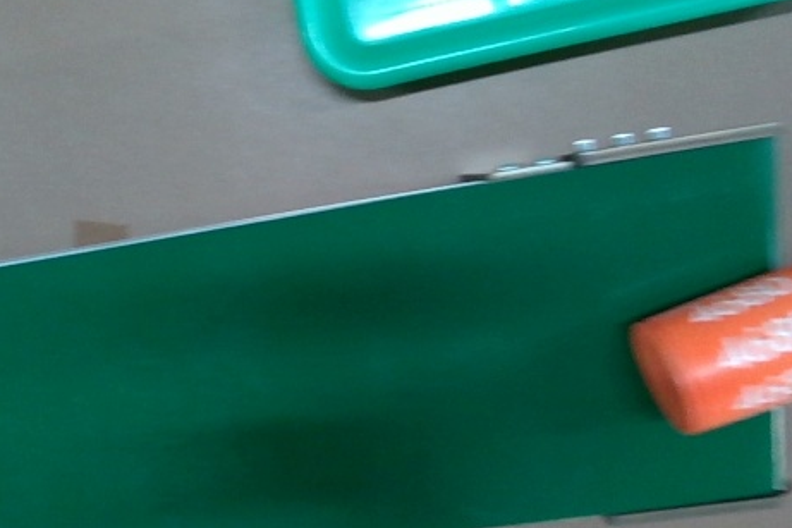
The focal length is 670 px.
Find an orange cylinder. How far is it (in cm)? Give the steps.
Location: (763, 336)
Edge pixels: (747, 281), (789, 403)
Span in the image = sqrt((789 - 747)^2 + (403 - 281)^2) = 129 px
Physical span: about 4.9 cm
Depth = focal length * physical span / span in the image = 670 * 4.9 / 129 = 25.4 cm
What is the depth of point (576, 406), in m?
0.277
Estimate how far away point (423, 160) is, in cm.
32.9
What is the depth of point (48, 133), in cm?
34.0
